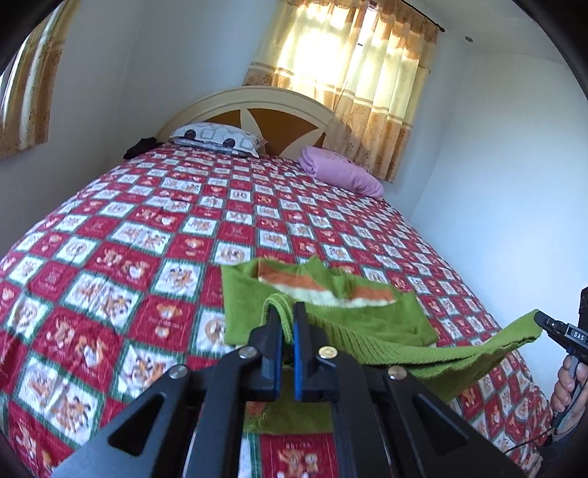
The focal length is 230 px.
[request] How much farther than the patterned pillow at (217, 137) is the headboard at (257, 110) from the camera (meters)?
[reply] 0.22
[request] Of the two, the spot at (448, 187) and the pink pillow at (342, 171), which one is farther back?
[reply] spot at (448, 187)
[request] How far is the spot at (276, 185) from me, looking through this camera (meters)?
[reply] 1.00
